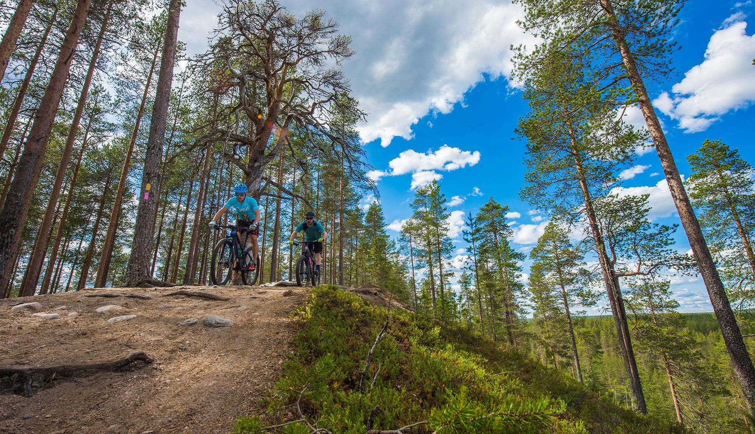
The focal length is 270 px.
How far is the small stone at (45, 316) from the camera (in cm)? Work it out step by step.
Endpoints: (31, 315), (60, 316)
Real size ≈ 39.7 cm
Size in pixels = √((60 − 31)² + (316 − 315)²) = 29 px
Distance = focal length × real size ÷ size in pixels = 270 × 39.7 ÷ 29 = 369.6 cm
